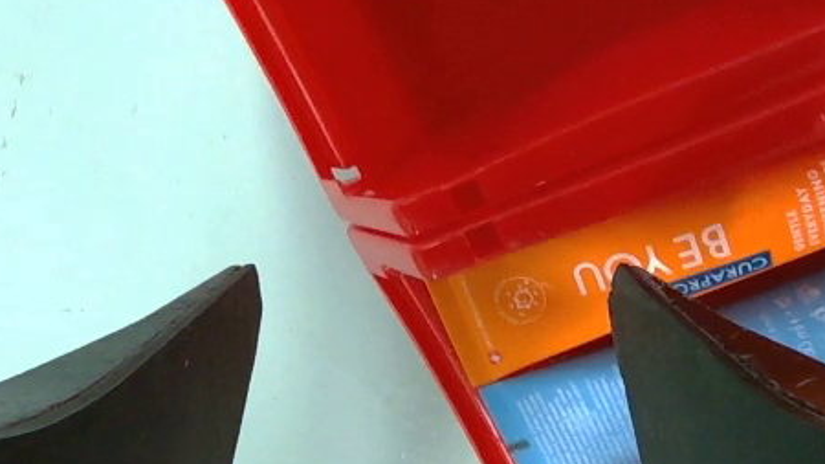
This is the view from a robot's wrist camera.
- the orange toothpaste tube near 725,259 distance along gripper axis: 0.9 in
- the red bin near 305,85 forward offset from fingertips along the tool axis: 2.6 in
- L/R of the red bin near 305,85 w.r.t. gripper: left
